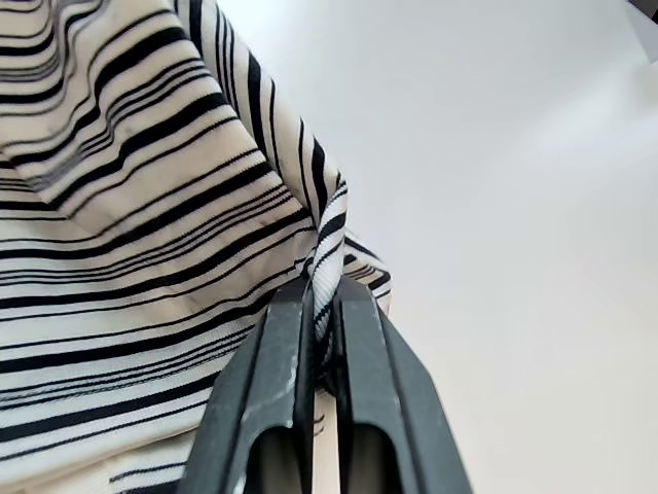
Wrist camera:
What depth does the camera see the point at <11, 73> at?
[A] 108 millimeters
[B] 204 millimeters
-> A
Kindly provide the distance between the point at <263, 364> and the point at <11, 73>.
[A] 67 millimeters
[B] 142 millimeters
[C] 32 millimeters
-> B
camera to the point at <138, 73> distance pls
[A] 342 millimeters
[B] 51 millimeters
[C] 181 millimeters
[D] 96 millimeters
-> D
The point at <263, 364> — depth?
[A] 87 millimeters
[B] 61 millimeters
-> B
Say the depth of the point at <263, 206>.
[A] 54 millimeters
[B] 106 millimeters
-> B
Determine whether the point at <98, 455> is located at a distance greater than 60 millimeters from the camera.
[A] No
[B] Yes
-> B
